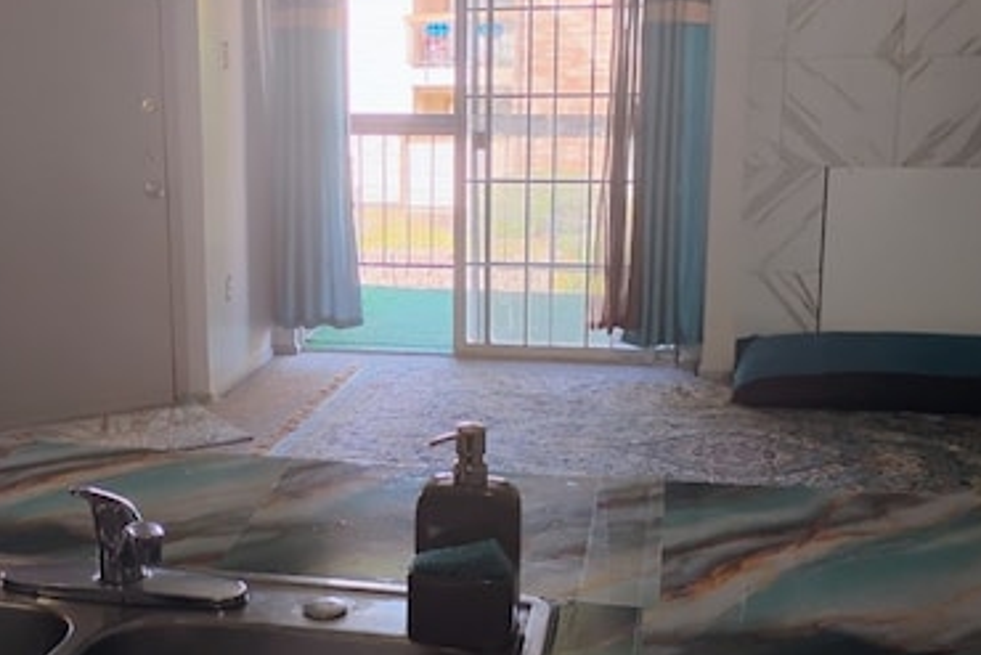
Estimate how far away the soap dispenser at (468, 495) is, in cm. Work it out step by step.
Endpoints: (461, 422), (516, 570)
Real size: about 14.4 cm
Size in the image = sqrt((516 - 461)^2 + (570 - 422)^2) = 158 px
Focal length: about 1330 px
Distance from the camera = focal length * real size / size in the image = 1330 * 14.4 / 158 = 121.2 cm
